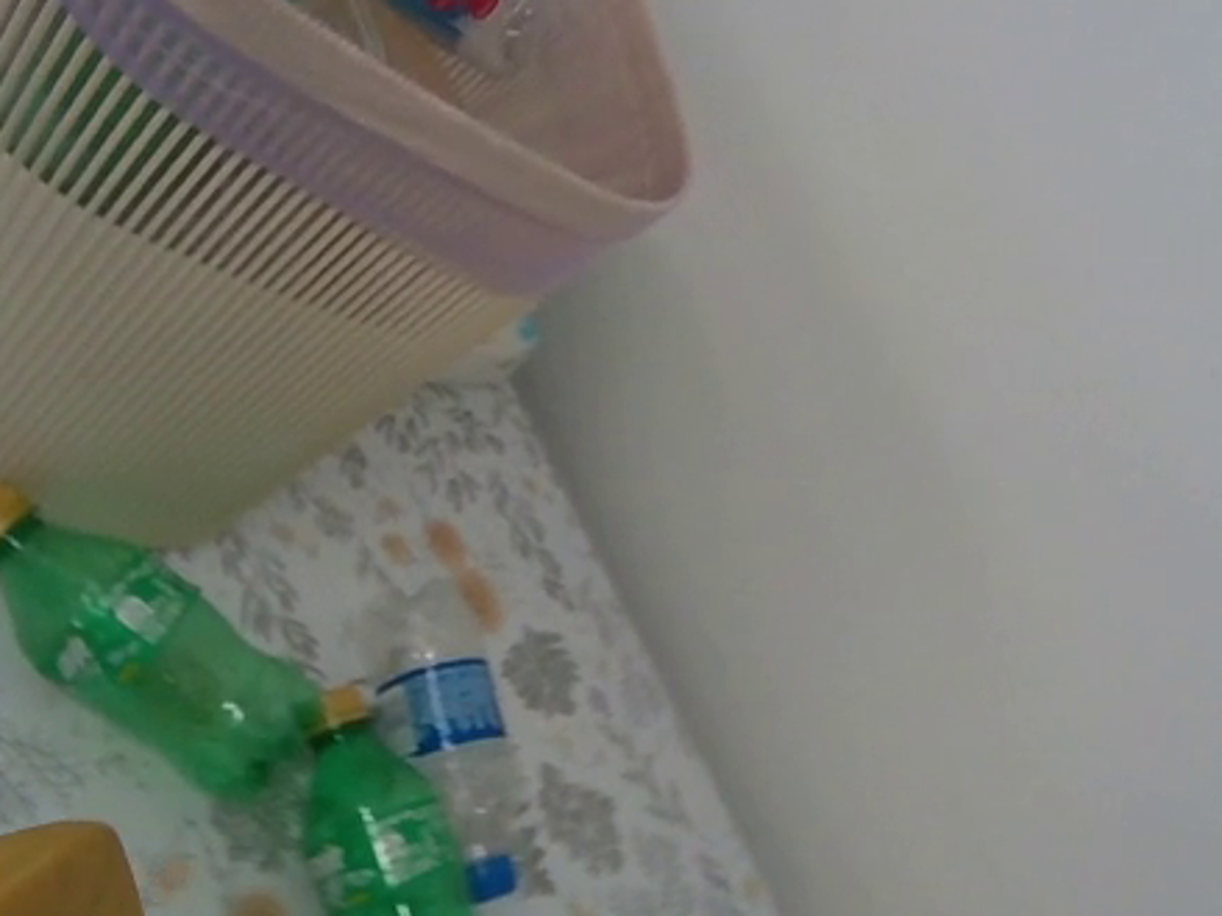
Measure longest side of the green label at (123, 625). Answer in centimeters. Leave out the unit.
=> 5.3
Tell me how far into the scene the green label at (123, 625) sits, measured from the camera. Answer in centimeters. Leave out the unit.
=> 42.4
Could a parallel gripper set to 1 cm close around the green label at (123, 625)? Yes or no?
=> no
